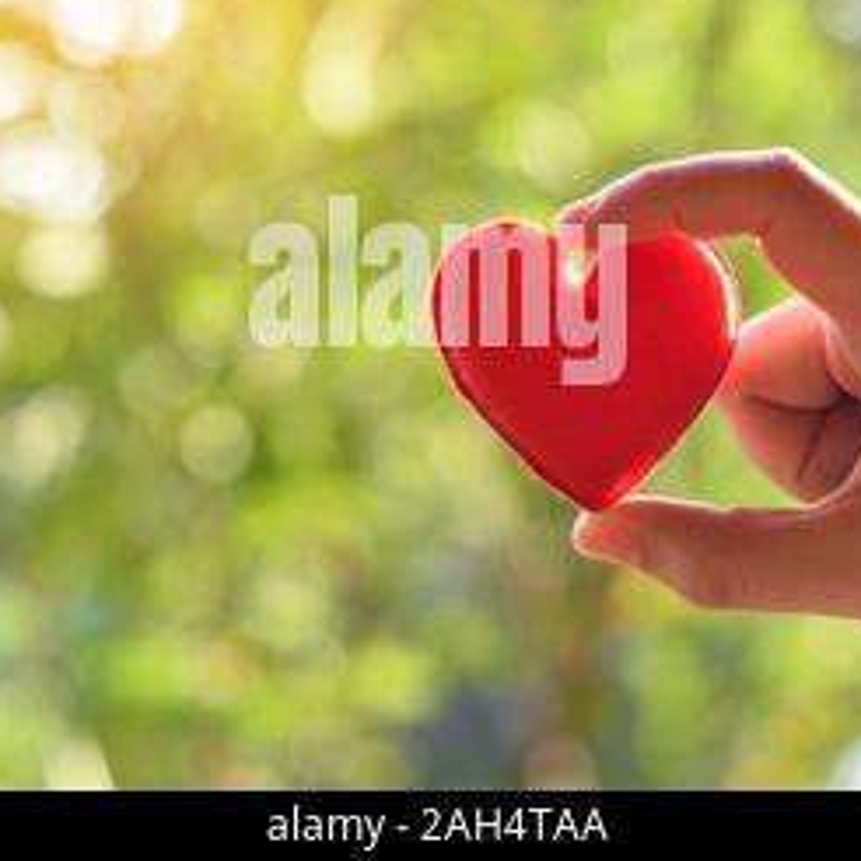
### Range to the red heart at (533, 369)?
Approx. 64.6 centimeters.

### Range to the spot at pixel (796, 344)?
Approx. 67.6 centimeters.

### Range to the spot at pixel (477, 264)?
Approx. 63.0 centimeters.

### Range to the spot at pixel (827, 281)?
Approx. 62.1 centimeters.

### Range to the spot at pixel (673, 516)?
Approx. 62.1 centimeters.

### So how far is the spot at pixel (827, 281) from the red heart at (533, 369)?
Approx. 6.2 centimeters.

